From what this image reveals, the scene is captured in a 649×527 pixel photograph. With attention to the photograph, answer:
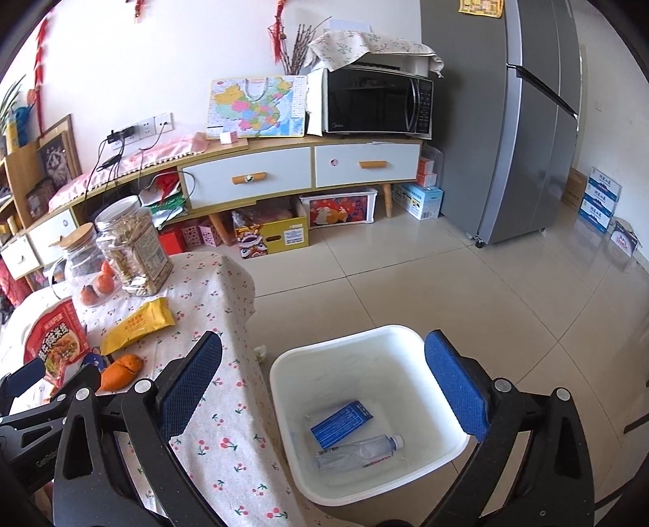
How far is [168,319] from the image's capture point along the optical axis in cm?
28.7

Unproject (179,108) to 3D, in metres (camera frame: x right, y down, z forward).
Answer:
(-0.626, -0.672, 0.787)

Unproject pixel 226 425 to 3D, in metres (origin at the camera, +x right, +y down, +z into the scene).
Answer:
(-0.100, 0.164, 0.204)

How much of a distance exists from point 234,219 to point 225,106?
49.7 cm

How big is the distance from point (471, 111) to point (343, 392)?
3.625ft

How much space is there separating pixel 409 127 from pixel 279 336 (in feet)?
2.918

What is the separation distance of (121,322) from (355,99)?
0.895 meters

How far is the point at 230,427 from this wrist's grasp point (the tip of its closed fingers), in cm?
17.7

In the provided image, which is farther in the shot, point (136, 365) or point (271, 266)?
point (271, 266)

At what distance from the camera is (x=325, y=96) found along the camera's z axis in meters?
0.694

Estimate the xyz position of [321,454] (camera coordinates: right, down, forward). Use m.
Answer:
(-0.006, 0.367, 0.382)

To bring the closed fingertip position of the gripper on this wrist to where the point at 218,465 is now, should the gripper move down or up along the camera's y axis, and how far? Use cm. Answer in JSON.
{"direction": "down", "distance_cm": 15.7}

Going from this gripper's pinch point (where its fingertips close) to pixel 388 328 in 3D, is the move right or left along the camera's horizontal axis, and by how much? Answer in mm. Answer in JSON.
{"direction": "right", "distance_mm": 95}

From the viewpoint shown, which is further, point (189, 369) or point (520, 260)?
point (520, 260)

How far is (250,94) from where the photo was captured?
0.821 metres

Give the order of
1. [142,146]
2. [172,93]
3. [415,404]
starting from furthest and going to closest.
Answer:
[142,146] → [172,93] → [415,404]

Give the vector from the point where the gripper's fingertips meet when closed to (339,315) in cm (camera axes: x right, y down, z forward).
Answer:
(4.1, 11.1, 58.9)

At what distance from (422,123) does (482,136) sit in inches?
10.17

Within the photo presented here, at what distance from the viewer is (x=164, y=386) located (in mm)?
65

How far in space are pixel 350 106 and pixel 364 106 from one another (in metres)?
0.054

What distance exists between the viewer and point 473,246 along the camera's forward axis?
98.6 centimetres

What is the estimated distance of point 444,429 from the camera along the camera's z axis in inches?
10.63

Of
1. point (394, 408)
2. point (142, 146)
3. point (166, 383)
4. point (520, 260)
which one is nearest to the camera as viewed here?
point (166, 383)

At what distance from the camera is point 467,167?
35.74 inches

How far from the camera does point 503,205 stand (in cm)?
80.7

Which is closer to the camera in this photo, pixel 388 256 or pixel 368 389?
pixel 368 389

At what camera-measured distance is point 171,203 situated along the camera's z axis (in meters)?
0.767
